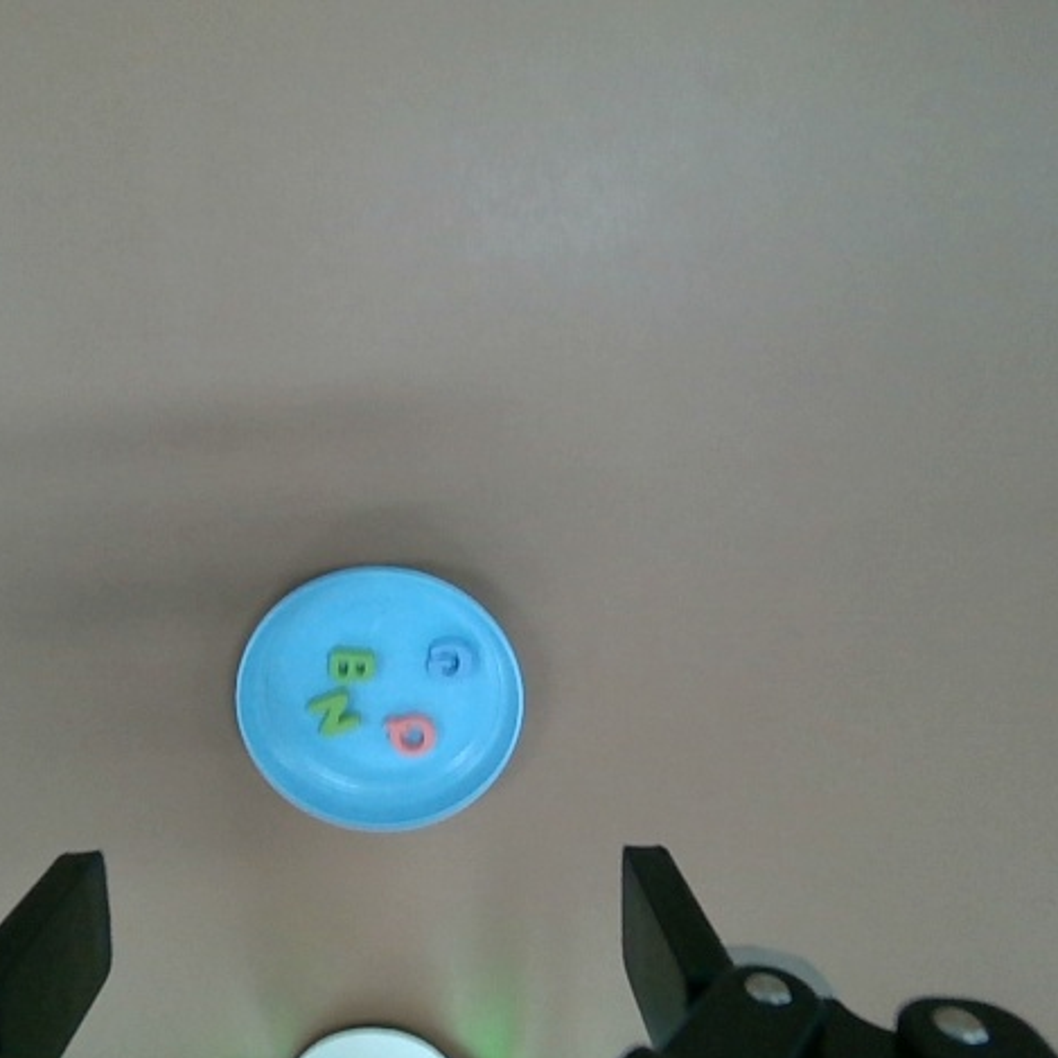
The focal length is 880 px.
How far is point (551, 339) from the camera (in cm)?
55.5
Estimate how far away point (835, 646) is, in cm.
61.0
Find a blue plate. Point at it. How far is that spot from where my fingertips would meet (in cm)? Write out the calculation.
Where the fingertips would meet: pixel (364, 863), depth ≈ 16.4 cm
Blue plate: pixel (380, 682), depth ≈ 61.6 cm
Forward = object depth - fingertip depth = 61.6 - 16.4 = 45.2 cm
Right of the fingertips ≈ -1.9 cm
Down from the fingertips ≈ 3.7 cm
Total distance = √(forward² + right² + down²) = √(45.2² + (-1.9)² + 3.7²) = 45.4 cm
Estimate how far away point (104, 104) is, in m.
0.52
